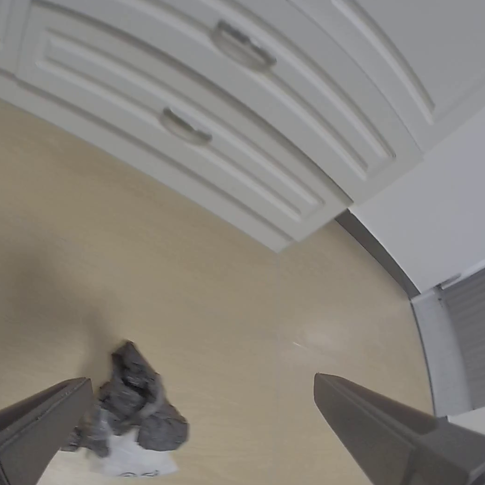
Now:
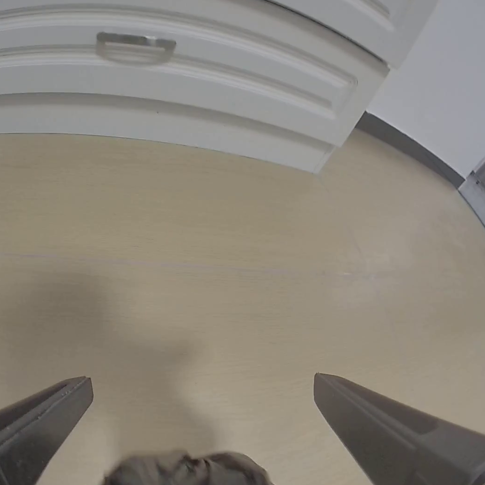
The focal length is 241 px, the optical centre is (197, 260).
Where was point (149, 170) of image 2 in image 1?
[159, 211]
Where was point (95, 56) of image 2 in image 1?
[156, 120]
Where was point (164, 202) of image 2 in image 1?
[161, 239]
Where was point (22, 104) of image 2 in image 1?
[90, 121]
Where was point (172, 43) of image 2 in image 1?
[209, 137]
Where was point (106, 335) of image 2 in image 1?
[100, 309]
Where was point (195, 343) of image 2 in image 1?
[148, 333]
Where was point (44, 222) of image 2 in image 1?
[81, 222]
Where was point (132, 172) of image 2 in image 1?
[147, 208]
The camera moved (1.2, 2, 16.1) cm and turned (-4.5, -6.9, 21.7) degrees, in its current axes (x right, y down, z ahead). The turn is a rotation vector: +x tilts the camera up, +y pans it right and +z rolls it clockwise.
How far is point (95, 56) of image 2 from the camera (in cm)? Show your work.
In image 1: (156, 120)
Lens distortion: too large to triangulate
Estimated depth: about 26.0 cm
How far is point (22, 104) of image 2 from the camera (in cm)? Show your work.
In image 1: (90, 121)
Lens distortion: too large to triangulate
Estimated depth: about 30.1 cm
